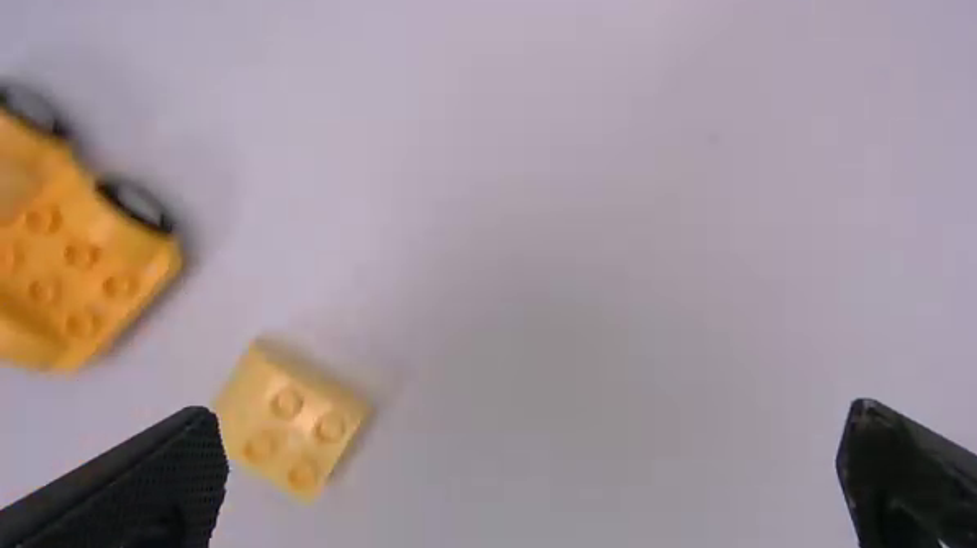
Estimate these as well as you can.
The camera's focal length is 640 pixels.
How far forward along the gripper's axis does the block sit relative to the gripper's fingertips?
Something like 3 inches.
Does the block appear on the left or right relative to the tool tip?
Left, judging by the image.
